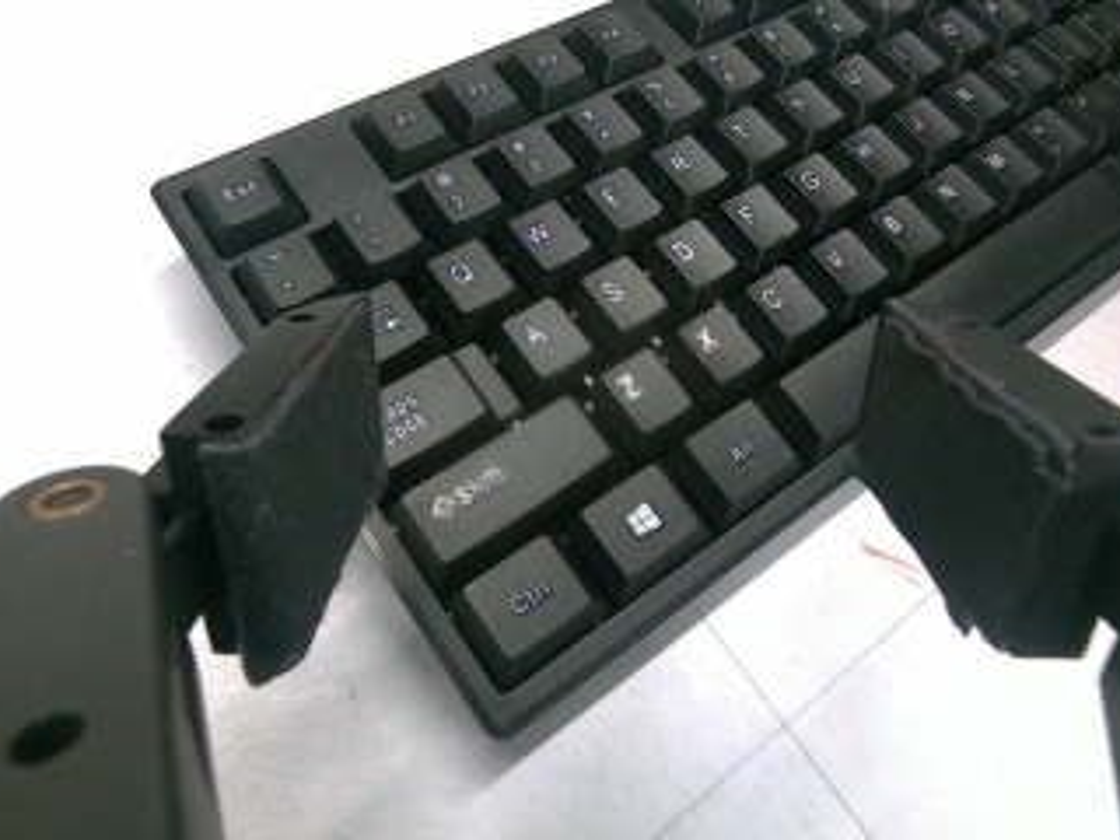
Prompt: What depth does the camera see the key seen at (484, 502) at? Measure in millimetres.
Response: 130 millimetres

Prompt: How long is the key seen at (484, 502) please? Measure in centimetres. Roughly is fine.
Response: 4 centimetres

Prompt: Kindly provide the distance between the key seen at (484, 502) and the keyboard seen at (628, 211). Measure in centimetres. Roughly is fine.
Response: 7 centimetres

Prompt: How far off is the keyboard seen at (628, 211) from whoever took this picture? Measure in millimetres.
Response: 159 millimetres

